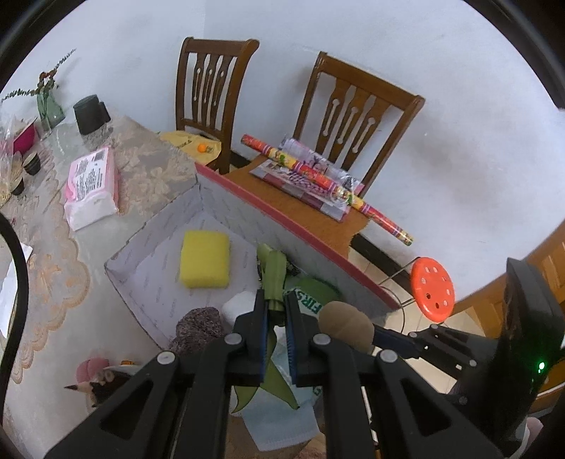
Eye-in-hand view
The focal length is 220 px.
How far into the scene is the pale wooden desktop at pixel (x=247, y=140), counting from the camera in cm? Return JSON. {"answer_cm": null}
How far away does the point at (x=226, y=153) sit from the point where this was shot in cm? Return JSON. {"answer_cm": 90.4}
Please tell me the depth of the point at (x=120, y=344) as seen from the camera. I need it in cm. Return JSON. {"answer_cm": 18.9}
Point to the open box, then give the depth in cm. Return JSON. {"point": [226, 201], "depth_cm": 25.4}
